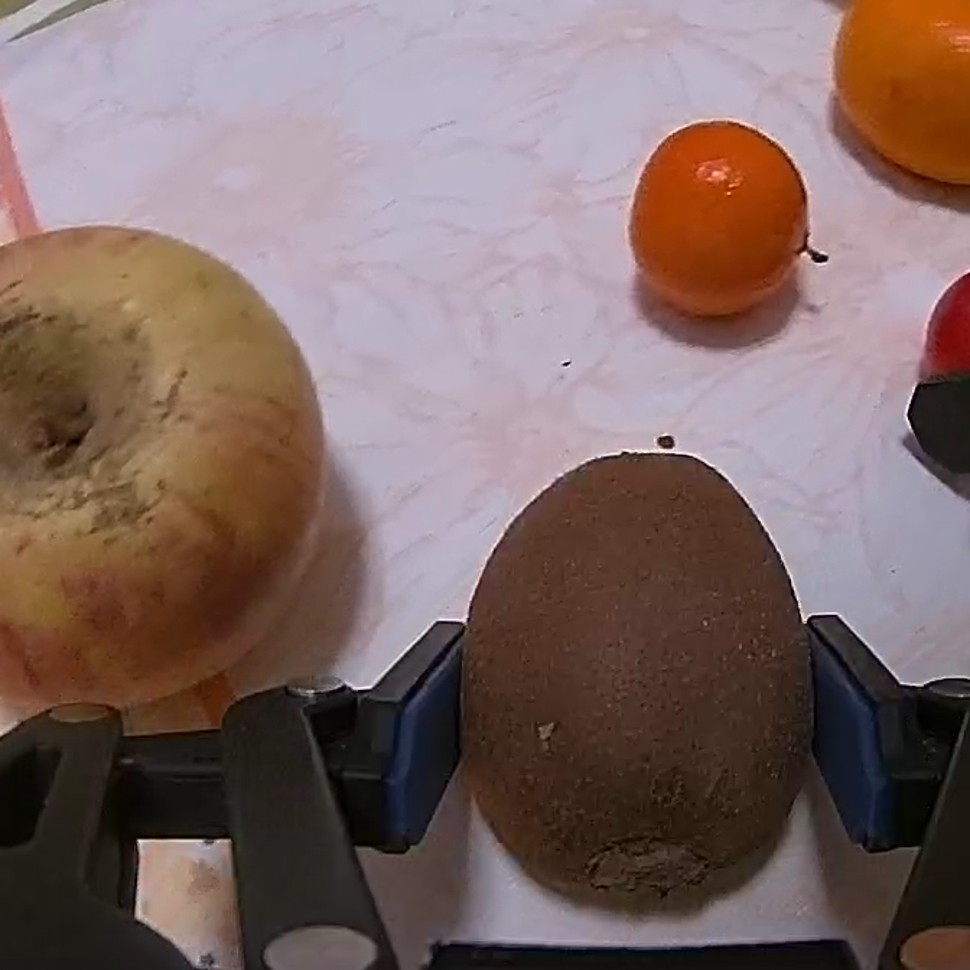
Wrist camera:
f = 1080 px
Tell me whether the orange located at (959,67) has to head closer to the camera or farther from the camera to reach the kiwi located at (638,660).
closer
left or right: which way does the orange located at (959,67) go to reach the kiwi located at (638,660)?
left
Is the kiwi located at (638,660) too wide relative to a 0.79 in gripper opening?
yes
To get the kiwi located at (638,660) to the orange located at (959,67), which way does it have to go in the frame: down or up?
up
